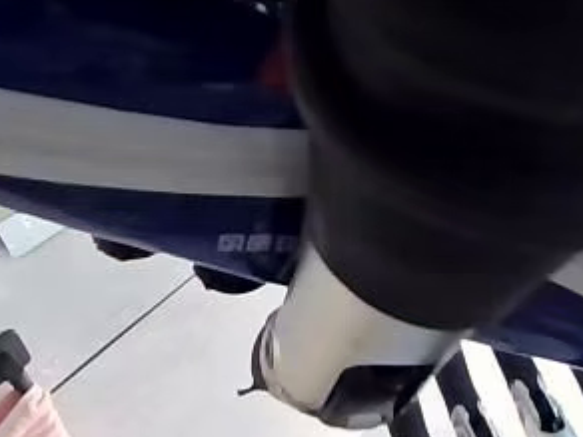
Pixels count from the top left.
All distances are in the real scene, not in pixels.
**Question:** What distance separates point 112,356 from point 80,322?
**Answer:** 3.4 inches.

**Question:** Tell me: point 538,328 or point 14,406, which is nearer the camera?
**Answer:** Point 538,328.

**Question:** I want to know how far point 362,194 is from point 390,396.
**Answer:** 1.9 inches.

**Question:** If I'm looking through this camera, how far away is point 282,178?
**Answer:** 3.6 inches.

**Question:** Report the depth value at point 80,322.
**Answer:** 30.8 inches.

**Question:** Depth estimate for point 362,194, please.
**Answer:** 2.6 inches.

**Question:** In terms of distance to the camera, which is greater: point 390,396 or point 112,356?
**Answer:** Point 112,356.

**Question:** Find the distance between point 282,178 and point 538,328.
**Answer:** 2.0 inches.

